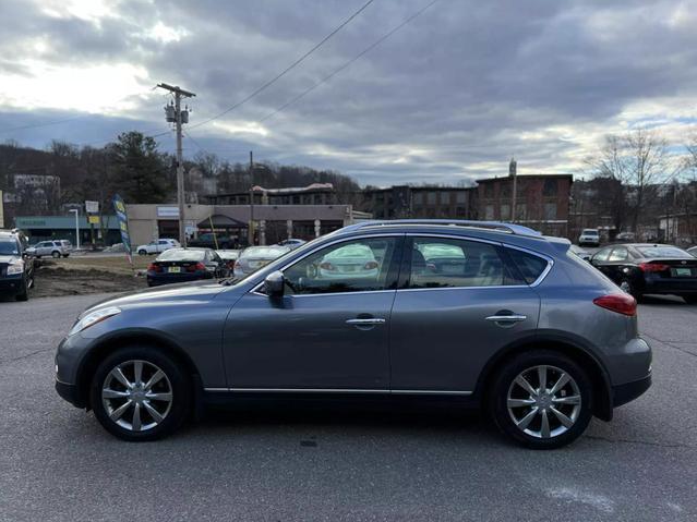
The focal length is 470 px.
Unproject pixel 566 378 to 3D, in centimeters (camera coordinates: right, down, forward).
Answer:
(164, 89, 358)

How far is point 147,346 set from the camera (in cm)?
370

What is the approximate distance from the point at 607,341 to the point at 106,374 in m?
3.82

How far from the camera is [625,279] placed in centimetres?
1147

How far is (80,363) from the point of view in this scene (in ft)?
12.1

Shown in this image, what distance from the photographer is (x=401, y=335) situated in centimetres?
354

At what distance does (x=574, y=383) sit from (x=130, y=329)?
11.1 ft

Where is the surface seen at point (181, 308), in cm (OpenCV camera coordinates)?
(-129, 37, 368)

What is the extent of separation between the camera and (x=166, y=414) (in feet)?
12.1

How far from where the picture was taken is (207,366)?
364cm

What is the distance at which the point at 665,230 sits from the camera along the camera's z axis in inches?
1755

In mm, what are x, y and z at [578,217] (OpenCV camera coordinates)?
(27721, -5248, 57248)

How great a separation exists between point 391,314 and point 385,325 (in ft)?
0.30

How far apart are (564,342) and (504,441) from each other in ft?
3.01

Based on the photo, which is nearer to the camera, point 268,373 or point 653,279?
point 268,373

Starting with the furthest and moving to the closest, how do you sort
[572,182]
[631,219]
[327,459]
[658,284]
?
[572,182]
[631,219]
[658,284]
[327,459]

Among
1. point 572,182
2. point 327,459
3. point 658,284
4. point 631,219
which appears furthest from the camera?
point 572,182

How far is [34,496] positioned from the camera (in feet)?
9.65

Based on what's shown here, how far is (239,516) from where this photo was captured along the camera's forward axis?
2766 millimetres

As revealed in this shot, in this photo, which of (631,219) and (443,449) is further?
(631,219)

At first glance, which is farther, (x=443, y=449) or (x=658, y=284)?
(x=658, y=284)

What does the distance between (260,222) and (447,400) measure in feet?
193

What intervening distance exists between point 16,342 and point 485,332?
22.9ft
